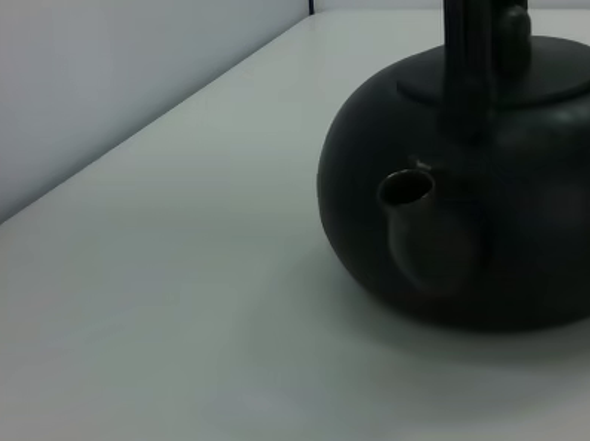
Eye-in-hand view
Operator: Give the 3D distance separating the point at [407, 273] and the teapot at [528, 202]. (in meters) Just the number.
Robot: 0.04
Operator: i need the depth for the teapot at [528, 202]
(in meters) Just the number.
Robot: 0.30
Operator: How far into the scene is the point at [248, 8], counting from the camera in meters? Just the number.
Robot: 0.70
